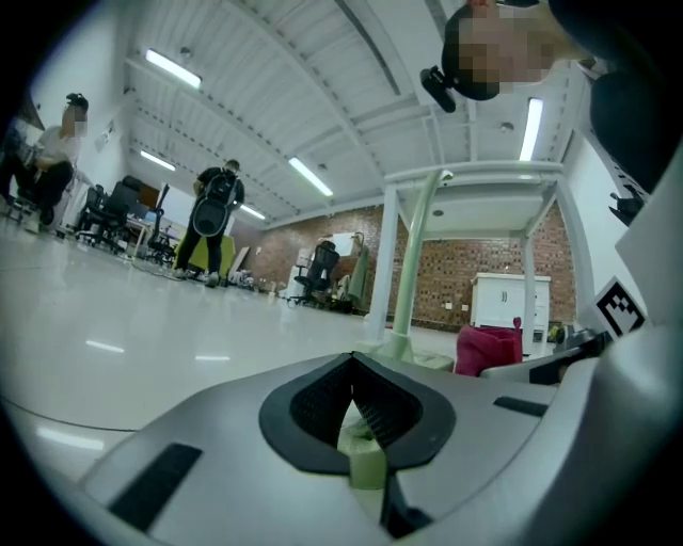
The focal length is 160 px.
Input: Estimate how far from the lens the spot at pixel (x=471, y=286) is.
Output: Maybe 2.10 m.
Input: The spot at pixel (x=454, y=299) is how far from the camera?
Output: It's about 2.20 m away.
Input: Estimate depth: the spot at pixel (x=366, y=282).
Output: Somewhere near 3.06 m.
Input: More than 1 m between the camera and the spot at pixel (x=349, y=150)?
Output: yes
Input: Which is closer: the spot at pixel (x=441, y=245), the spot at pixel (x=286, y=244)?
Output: Looks like the spot at pixel (x=441, y=245).
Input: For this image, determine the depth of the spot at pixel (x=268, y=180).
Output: Roughly 3.78 m from the viewpoint.
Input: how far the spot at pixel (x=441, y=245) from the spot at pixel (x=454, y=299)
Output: Straight line: 0.92 m.
